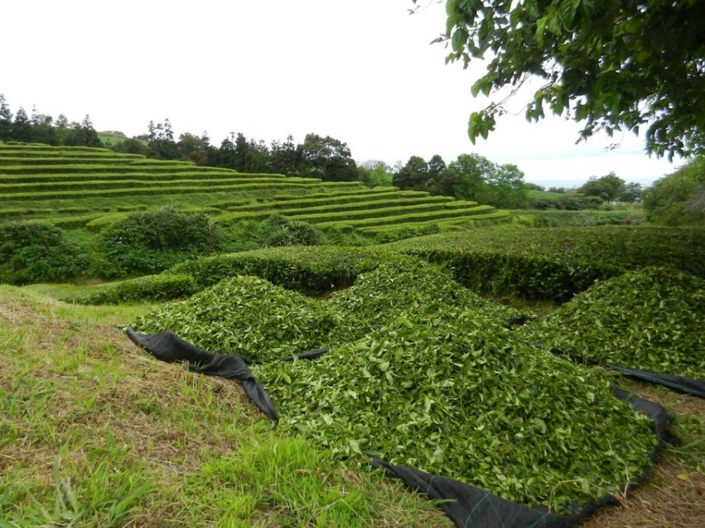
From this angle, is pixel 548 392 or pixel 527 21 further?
pixel 527 21

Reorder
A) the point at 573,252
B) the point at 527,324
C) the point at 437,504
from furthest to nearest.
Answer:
the point at 573,252 → the point at 527,324 → the point at 437,504

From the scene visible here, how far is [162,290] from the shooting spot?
22.0 feet

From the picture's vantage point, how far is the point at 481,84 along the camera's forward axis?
3481mm

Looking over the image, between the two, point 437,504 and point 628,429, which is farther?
point 628,429

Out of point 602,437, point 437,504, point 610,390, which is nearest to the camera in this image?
point 437,504

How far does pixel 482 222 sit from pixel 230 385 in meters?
19.3

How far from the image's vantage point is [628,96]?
3.23 m

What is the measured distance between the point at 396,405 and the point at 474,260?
471 cm

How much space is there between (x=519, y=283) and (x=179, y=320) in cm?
445

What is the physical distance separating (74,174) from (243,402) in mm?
21772

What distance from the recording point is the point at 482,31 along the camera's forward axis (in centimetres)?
296

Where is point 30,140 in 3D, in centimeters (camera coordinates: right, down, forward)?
(-2153, -828, 2996)

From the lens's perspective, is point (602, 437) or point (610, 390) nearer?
point (602, 437)

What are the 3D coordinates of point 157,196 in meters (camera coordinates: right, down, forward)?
(-8.46, -2.94, 19.48)

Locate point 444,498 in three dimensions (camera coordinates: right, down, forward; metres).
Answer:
(0.40, 1.01, 1.96)

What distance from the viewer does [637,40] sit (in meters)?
3.42

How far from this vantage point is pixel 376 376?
8.88 ft

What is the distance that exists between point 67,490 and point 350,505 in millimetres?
1040

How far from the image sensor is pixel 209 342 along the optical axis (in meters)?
3.56

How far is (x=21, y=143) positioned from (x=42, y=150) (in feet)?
11.7

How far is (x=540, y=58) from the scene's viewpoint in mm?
3521

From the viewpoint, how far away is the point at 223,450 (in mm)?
2174
